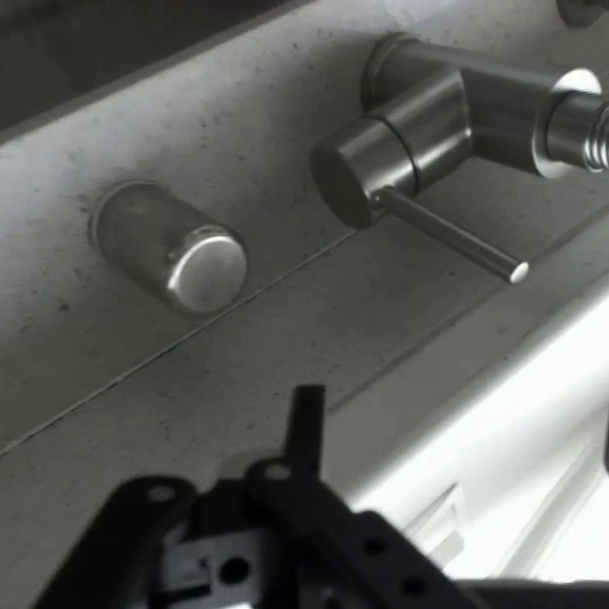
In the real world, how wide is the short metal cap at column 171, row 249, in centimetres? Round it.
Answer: 4 centimetres
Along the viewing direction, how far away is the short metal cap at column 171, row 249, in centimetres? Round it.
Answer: 28 centimetres
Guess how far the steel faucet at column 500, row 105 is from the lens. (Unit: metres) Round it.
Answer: 0.31 metres
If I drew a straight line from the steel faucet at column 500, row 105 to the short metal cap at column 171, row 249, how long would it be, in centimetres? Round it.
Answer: 16 centimetres
